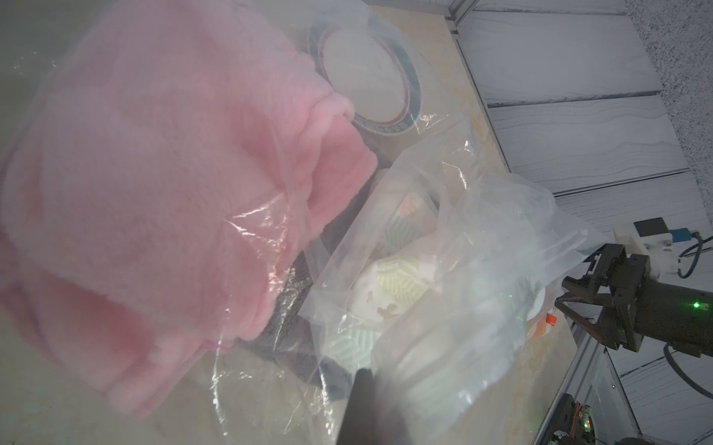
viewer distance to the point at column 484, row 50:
0.530 m
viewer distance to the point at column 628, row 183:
0.473 m
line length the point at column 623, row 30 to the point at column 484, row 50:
0.214 m
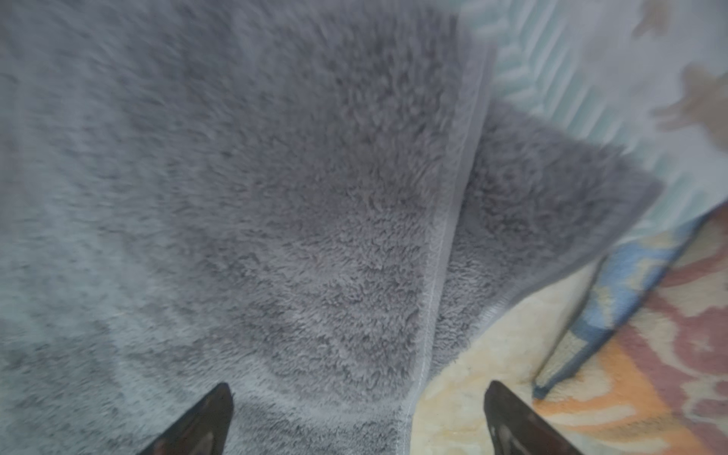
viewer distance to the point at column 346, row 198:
0.101 m
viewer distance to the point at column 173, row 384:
0.128 m
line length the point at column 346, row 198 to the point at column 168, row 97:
0.064 m
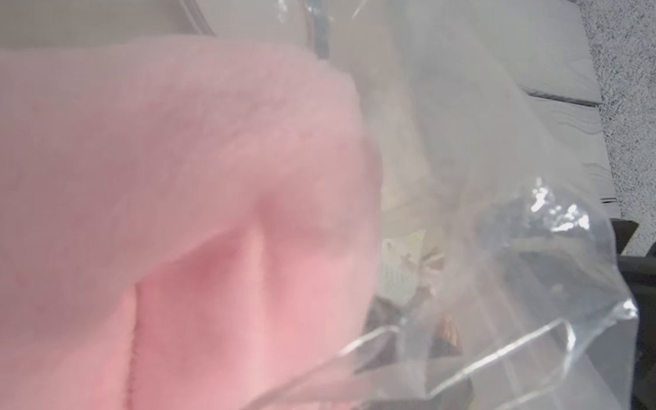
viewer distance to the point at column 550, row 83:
0.552 m
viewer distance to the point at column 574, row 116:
0.555 m
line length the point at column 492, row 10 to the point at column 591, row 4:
0.128 m
